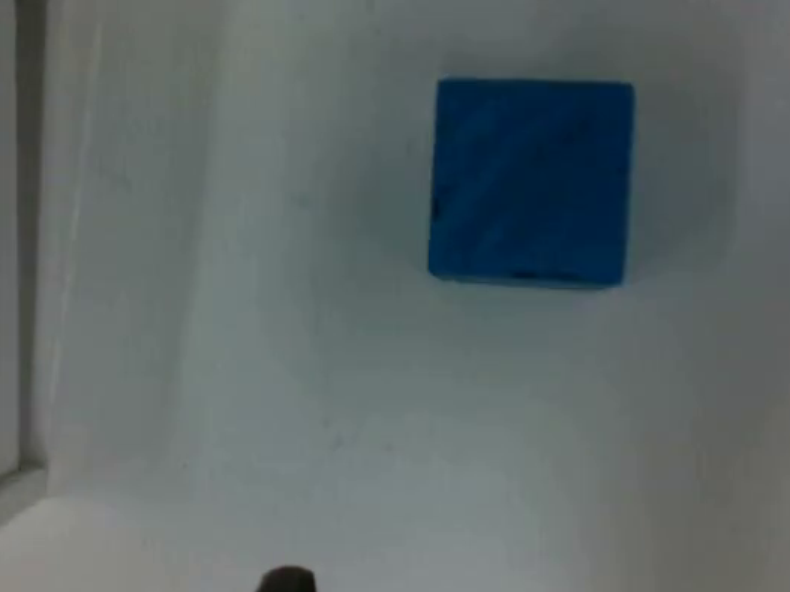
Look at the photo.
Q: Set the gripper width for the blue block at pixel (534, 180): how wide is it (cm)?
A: 5.0
